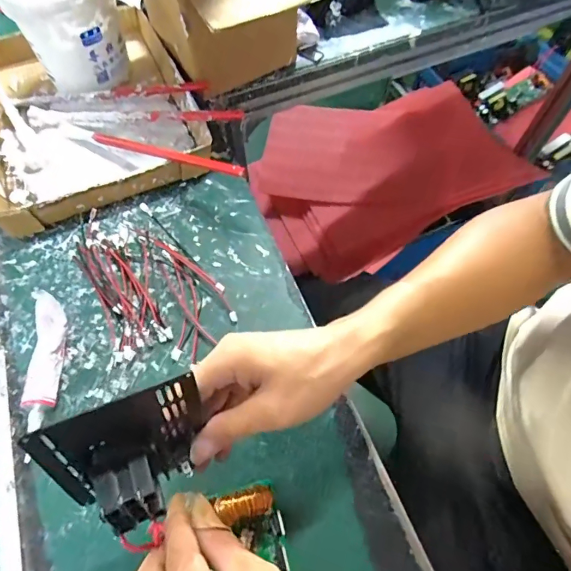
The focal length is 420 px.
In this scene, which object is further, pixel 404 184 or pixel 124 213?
pixel 404 184

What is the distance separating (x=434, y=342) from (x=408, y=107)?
86.4cm

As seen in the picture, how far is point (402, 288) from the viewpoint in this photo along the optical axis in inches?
12.77

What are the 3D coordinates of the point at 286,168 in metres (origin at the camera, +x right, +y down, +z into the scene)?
(0.001, -0.297, 1.053)

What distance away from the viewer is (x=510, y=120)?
4.062 ft

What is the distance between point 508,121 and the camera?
125.4cm

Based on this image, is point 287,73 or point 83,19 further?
point 287,73

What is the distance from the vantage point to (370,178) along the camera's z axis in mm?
985

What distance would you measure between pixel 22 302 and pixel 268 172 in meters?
0.757

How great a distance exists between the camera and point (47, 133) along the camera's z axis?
483 millimetres

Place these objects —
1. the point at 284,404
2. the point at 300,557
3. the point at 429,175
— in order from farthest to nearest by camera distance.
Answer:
the point at 429,175 > the point at 300,557 > the point at 284,404

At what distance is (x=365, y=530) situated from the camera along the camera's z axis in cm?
31.6

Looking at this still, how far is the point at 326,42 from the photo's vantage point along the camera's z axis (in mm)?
555

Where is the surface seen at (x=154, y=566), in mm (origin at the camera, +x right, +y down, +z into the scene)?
(-73, 155, 232)

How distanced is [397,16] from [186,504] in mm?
639

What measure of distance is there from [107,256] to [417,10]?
52.6 cm

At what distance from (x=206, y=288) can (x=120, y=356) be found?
98 mm

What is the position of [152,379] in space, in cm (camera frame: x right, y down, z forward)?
(-11.4, 8.0, 35.3)

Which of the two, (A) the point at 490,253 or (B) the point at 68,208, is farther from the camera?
(B) the point at 68,208

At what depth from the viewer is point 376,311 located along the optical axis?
309 mm

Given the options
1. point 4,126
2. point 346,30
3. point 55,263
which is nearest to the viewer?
point 55,263

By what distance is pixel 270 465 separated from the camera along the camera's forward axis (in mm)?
331

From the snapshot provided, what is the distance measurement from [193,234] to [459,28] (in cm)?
46.2
